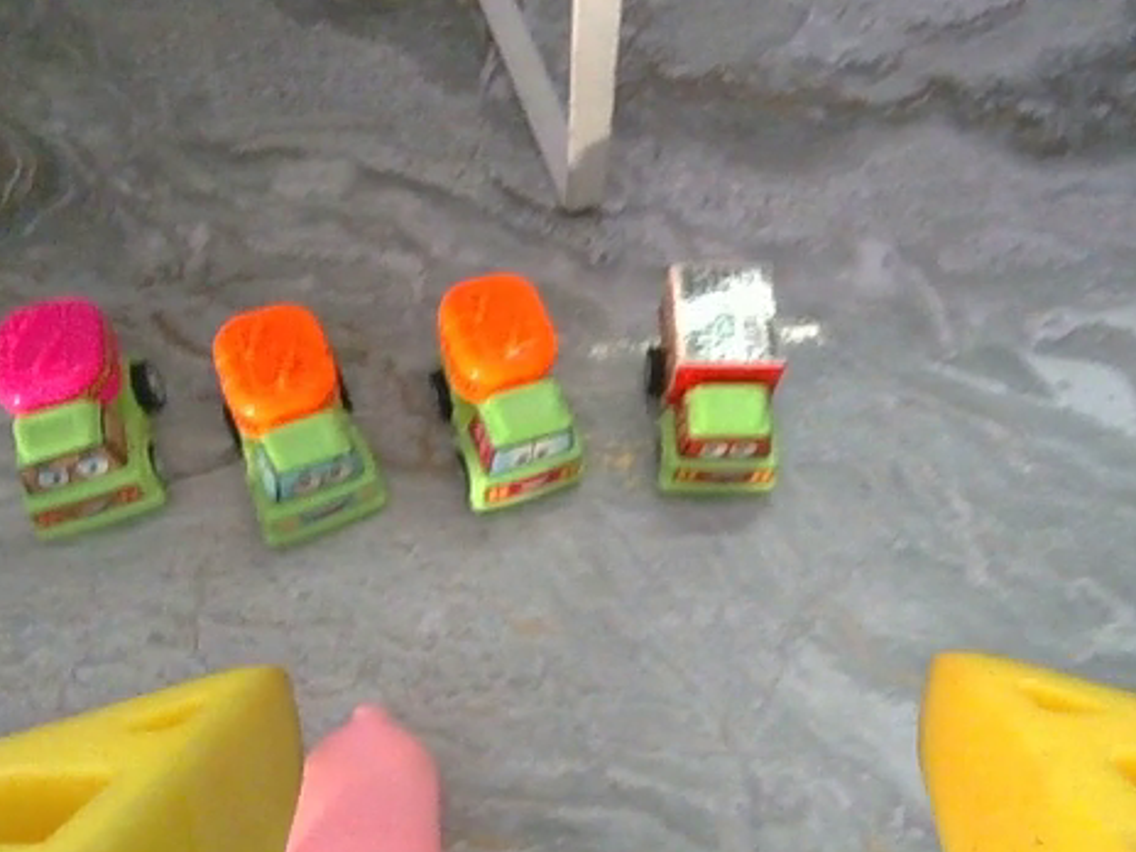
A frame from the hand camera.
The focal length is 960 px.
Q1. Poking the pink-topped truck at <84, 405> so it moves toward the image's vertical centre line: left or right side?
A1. left

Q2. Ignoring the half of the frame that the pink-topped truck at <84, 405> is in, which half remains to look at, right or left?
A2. right

